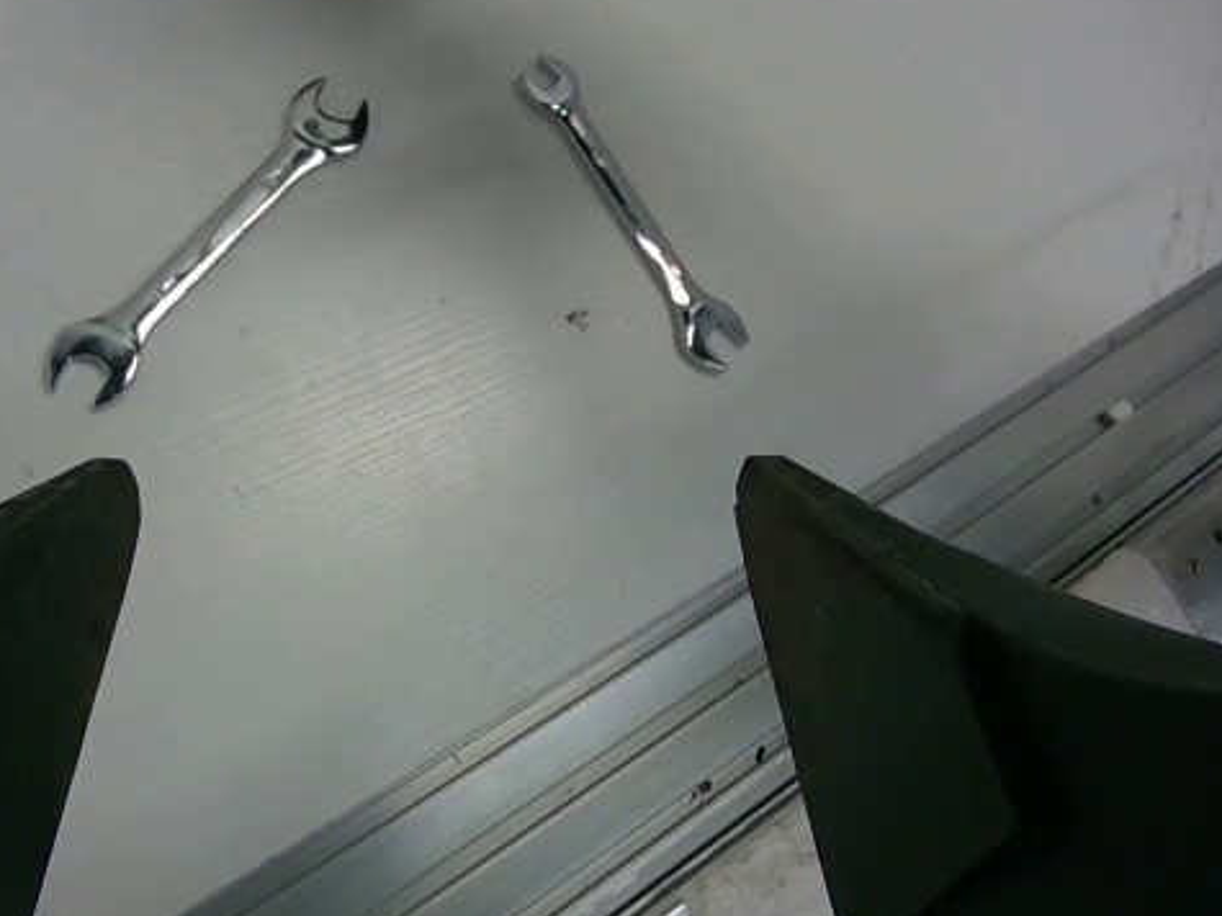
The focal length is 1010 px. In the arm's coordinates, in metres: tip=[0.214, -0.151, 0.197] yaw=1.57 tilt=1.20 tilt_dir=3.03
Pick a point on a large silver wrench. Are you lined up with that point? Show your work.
Large silver wrench: at (320, 135)
Where the gripper would land, going straight down: (289, 586)
Offset right in the image ≈ 0.003 m
Offset up in the image ≈ 0.170 m
Image right, in the arm's axes = (cos(yaw), sin(yaw)) = (cos(1.57), sin(1.57)) = (0.001, 1.000)
Image up, in the arm's axes = (-sin(yaw), cos(yaw)) = (-1.000, 0.001)
Move = offset right × image right + offset up × image up = 0.003 × (0.001, 1.000) + 0.170 × (-1.000, 0.001) = (-0.170, 0.003) m
New position = tip + move = (0.214, -0.151) + (-0.170, 0.003) = (0.044, -0.148) m
Length of the move = √((-0.170)² + 0.003²) = 0.170 m
Lined up (within 0.02 m)? 0.170 ≥ 0.02, so no
